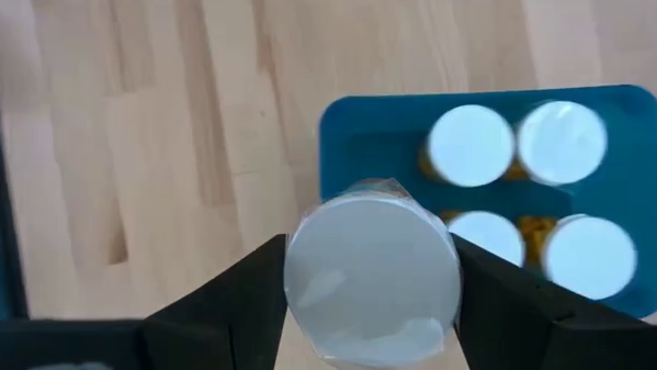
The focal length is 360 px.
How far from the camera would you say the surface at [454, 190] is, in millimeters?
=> Around 259 mm.
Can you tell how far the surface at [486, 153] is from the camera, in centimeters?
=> Roughly 19.1 cm.
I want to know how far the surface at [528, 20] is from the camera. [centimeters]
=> Around 25.5 cm.
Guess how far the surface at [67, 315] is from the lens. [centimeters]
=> Somewhere near 28.1 cm.
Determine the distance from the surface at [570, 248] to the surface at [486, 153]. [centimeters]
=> It comes to 6.7 cm.
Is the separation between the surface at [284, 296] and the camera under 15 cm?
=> Yes.
